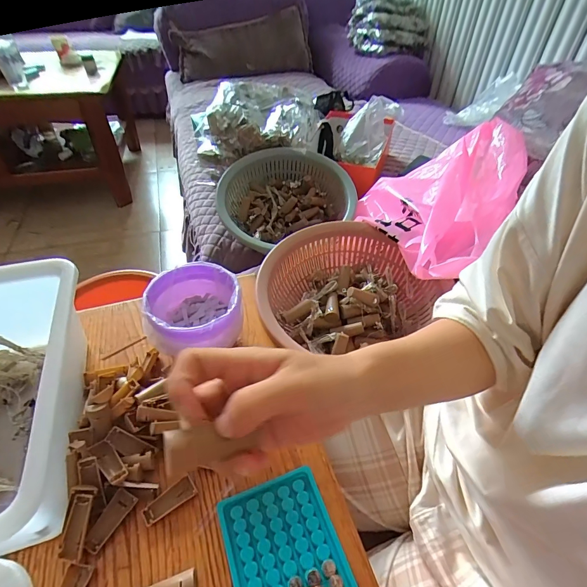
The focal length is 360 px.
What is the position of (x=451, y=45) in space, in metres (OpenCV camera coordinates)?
(0.562, -0.885, 1.272)

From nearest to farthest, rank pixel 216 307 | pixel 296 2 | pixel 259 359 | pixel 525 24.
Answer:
pixel 259 359 → pixel 216 307 → pixel 525 24 → pixel 296 2

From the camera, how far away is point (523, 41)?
103.2cm

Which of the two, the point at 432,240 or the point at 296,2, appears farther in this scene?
the point at 296,2

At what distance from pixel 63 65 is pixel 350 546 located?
1.929 meters

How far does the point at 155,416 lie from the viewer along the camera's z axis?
369 millimetres

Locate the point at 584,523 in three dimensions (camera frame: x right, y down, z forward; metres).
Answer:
(0.188, 0.148, 0.230)

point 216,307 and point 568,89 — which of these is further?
point 568,89

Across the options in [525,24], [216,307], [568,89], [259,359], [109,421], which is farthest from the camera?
[525,24]

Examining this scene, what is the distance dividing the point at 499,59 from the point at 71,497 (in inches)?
58.00

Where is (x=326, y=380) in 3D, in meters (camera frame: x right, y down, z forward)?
(0.018, 0.048, 0.196)

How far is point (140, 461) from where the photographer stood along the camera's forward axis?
1.145 ft

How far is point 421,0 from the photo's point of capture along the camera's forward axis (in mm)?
1297

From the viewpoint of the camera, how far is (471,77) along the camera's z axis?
1237mm

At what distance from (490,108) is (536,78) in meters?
0.394

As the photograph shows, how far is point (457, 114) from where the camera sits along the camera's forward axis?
3.903 feet

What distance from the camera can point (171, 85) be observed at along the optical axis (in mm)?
1469

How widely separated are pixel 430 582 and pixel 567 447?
199 mm

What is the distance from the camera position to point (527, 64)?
102.3 cm

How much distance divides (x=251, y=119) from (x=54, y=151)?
1.196 meters

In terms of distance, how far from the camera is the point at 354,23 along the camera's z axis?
1.314 meters

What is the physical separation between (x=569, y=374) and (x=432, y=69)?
4.857ft
